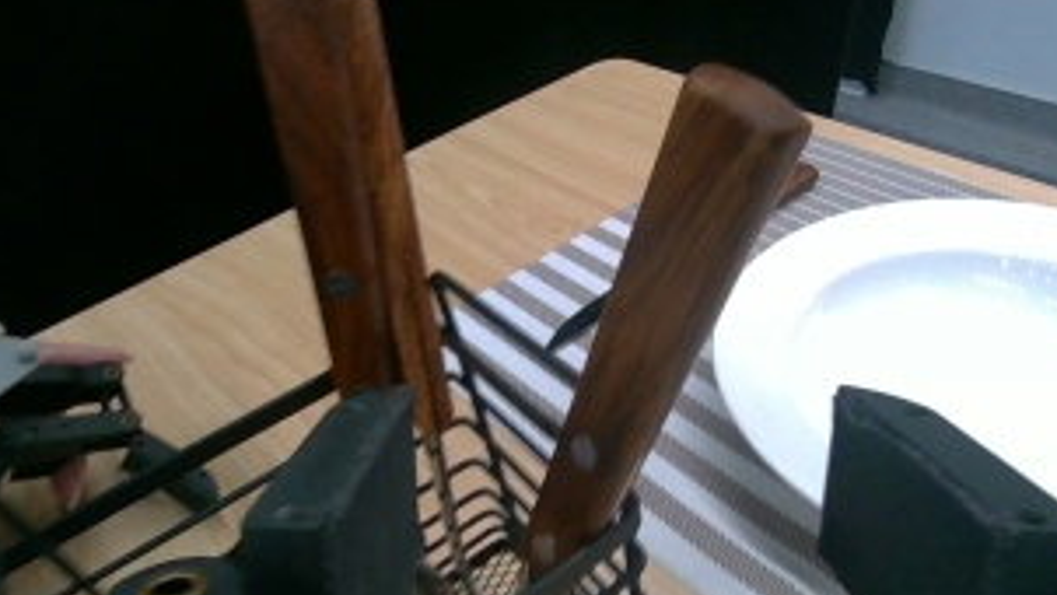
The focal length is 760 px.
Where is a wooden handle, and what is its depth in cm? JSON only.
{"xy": [313, 15], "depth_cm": 14.0}
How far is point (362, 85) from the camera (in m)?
0.16
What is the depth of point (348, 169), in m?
0.15
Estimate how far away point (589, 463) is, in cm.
12.5
